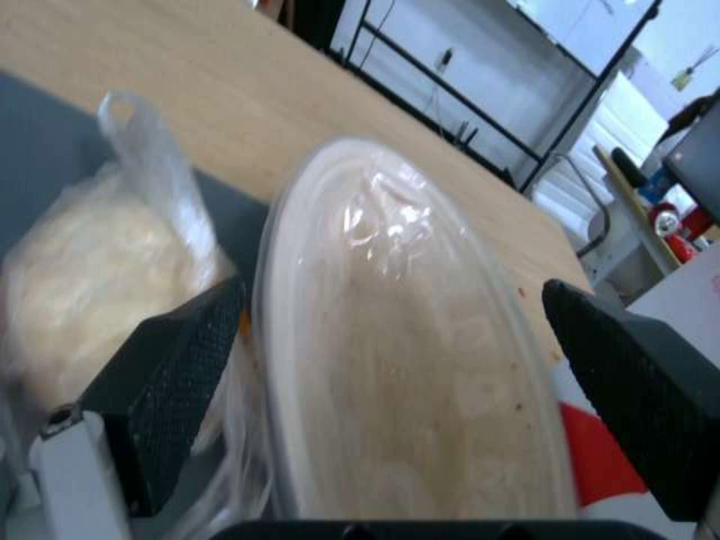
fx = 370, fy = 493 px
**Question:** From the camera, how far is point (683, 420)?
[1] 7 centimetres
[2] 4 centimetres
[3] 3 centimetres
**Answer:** 1

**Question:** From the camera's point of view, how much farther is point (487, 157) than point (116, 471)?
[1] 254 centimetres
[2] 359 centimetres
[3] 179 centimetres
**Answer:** 1

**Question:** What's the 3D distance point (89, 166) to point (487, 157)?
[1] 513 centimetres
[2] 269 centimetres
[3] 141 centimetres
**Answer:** 2

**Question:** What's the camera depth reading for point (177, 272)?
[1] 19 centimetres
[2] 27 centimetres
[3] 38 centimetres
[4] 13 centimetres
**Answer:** 4

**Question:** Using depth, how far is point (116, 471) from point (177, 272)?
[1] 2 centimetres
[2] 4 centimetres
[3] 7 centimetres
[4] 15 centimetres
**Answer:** 3

